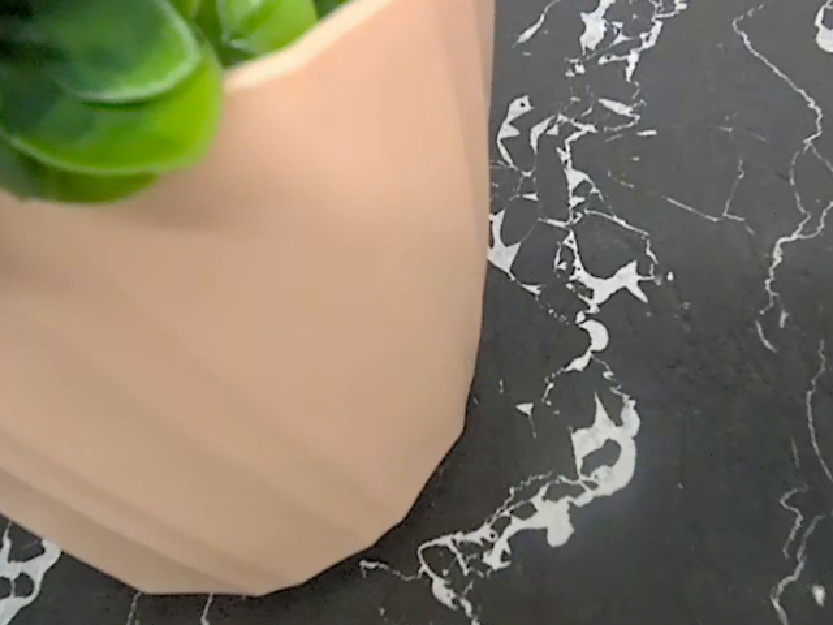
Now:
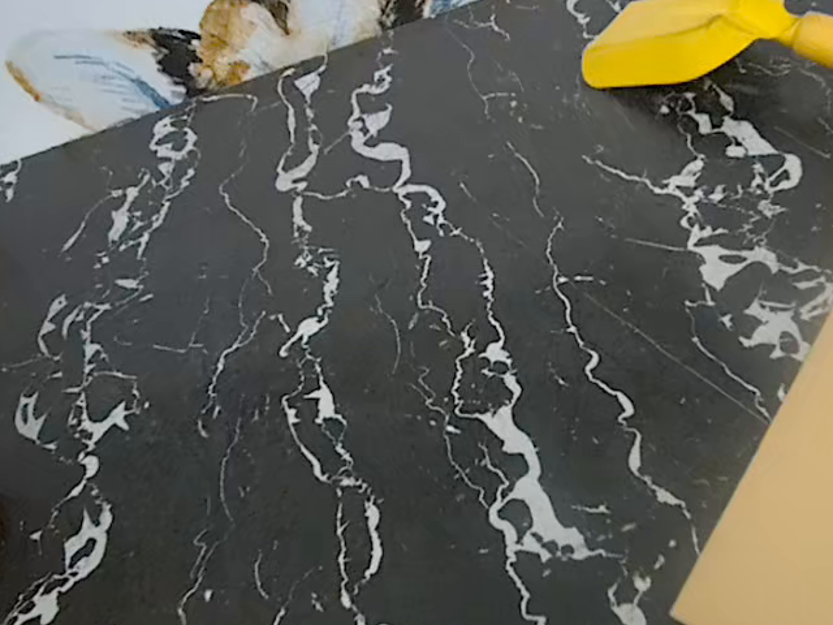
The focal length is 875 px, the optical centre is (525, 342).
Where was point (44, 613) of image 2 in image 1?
[552, 529]
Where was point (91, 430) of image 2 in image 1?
[591, 286]
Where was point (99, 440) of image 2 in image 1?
[604, 304]
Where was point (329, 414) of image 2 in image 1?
out of view
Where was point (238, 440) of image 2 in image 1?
[827, 372]
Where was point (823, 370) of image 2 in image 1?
out of view
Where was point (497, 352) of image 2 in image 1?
out of view
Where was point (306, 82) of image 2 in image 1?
out of view
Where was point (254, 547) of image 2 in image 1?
out of view
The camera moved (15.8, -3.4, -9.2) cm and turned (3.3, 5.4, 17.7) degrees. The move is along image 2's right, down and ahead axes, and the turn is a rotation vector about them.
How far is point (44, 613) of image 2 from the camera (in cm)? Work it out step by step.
Same point in image 1: (552, 529)
Lens distortion: small, but non-square pixels can throw off triangulation
Depth ≈ 28.4 cm
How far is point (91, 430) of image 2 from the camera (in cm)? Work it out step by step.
Same point in image 1: (591, 286)
Lens distortion: small
With the camera's turn undone = (591, 286) rotated by (-3.3, -5.4, -17.7) degrees = (497, 331)
Disparity in x = 497 - 91 = 406 px
Pixels from centre = 497 - 525 = -28 px
Depth = (focal length · move right - pixels from centre · move ahead) / disparity = (875 · 15.8 - (-28) · (-9.2)) / 406 = (13825 - 257.6) / 406 = 13567.4 / 406 = 33.4 cm
